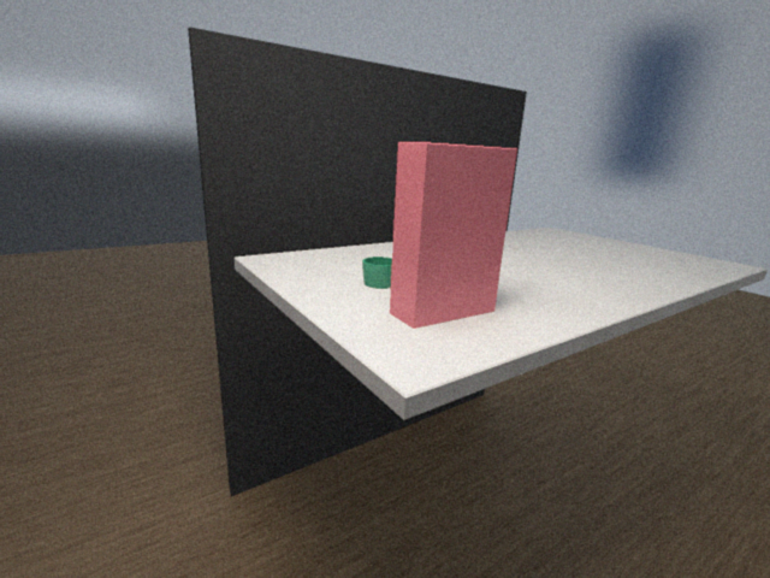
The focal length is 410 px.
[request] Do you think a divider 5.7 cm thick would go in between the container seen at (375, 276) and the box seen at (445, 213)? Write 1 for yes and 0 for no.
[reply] 1
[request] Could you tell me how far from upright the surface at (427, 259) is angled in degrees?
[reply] 0
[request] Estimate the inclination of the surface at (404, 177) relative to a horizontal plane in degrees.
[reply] 90
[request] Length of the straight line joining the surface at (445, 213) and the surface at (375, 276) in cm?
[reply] 22.3
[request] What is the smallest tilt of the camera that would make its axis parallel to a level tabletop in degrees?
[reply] 18
